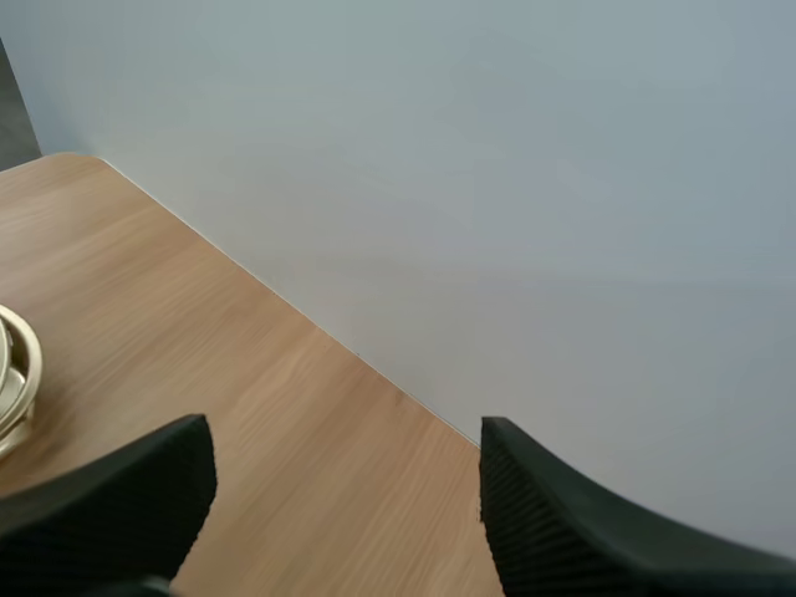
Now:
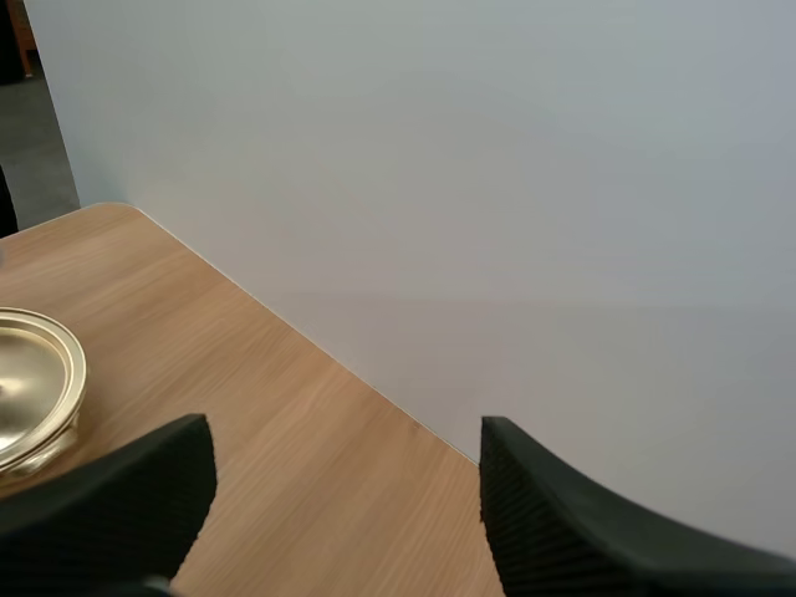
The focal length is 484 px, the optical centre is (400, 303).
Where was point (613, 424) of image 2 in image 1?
[607, 398]
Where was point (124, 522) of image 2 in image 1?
on the gripper
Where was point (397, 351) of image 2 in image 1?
[381, 317]
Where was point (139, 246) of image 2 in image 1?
[104, 201]
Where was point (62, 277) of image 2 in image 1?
[17, 235]
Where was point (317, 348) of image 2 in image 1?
[298, 313]
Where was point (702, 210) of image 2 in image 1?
[723, 170]
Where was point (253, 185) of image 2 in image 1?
[223, 135]
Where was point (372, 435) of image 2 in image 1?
[355, 404]
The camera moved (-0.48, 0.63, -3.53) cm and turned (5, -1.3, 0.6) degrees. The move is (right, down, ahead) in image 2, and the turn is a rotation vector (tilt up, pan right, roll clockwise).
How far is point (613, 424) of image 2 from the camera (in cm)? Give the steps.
Same point in image 1: (607, 398)
Lens distortion: small
Without the rotation = (607, 398) rotated by (-5, 1.3, -0.6) degrees = (626, 442)
Parallax in y = 442 - 424 = 18 px
Pixels from centre = 442 - 303 = 139 px
Depth = (focal length * move down - pixels from centre * move ahead) / parallax = (484 * 0.63 - 139 * (-3.53)) / 18 = (304.92 - (-490.67)) / 18 = 795.59 / 18 = 44.2 cm
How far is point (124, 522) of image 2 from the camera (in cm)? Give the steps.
Same point in image 1: it moves with the camera, so can't triangulate
Depth by eye: about 8.1 cm
